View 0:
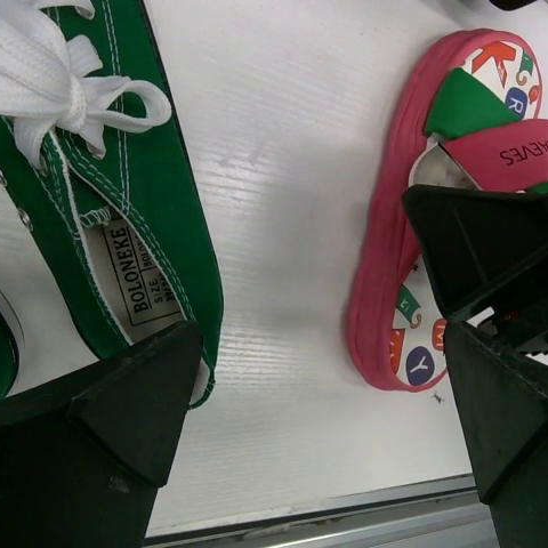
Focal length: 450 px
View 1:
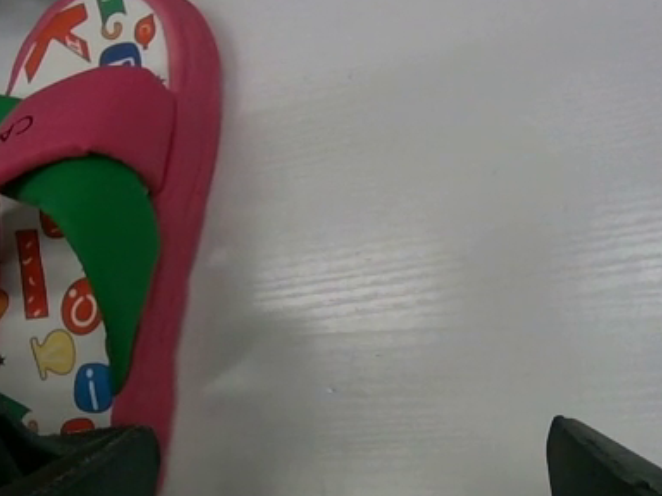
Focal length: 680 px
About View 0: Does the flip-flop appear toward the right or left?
right

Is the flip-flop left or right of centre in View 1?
left

